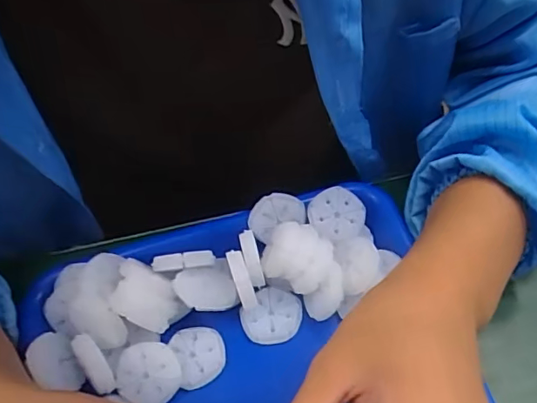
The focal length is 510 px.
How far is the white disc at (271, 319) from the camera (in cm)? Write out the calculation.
Opposite edges: (239, 315), (302, 315)
Actual size: about 4.1 cm
Size in the image = 302 - 239 = 63 px
Depth = focal length * actual size / size in the image = 510 * 4.1 / 63 = 33.2 cm
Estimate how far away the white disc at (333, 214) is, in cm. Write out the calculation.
Opposite edges: (307, 214), (366, 214)
Actual size: about 4.0 cm
Size in the image = 366 - 307 = 59 px
Depth = focal length * actual size / size in the image = 510 * 4.0 / 59 = 34.6 cm
